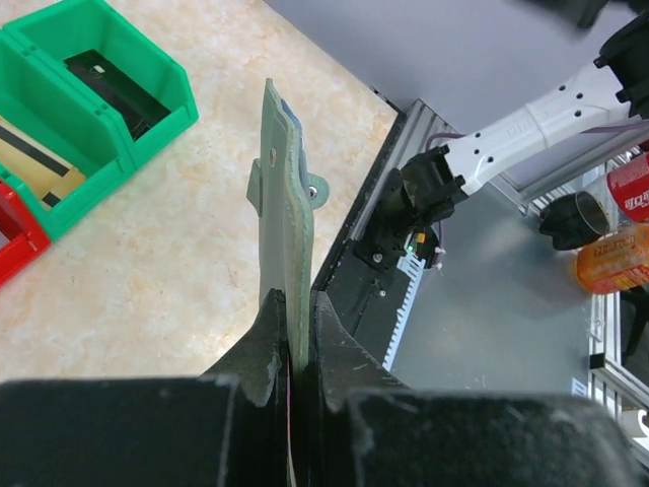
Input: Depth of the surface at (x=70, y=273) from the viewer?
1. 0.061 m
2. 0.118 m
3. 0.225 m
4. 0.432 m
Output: 4. 0.432 m
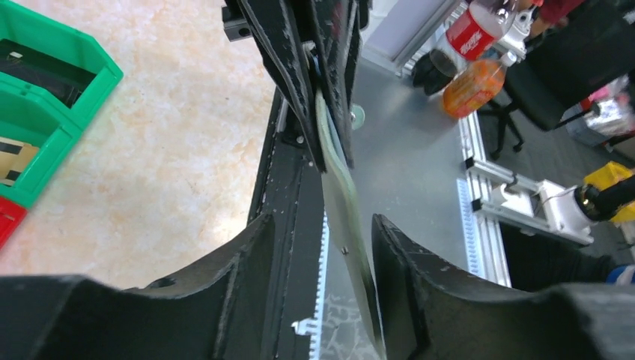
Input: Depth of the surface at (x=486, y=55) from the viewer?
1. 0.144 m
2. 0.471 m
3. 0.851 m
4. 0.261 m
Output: 3. 0.851 m
